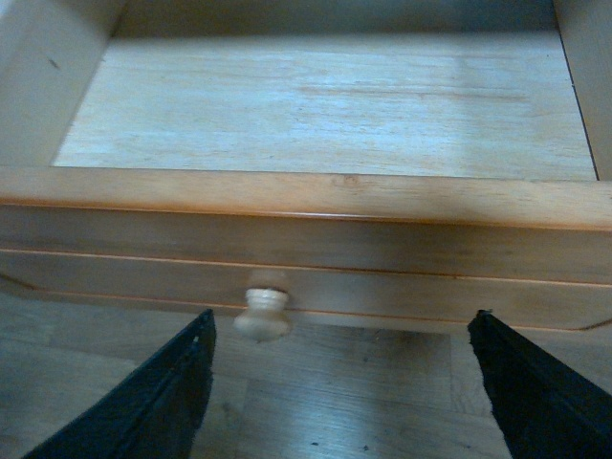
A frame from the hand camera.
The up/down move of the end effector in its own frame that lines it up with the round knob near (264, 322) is 0.037 m down.
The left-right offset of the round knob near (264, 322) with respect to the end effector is 0.025 m to the left.
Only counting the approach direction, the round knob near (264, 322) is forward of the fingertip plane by 0.038 m.
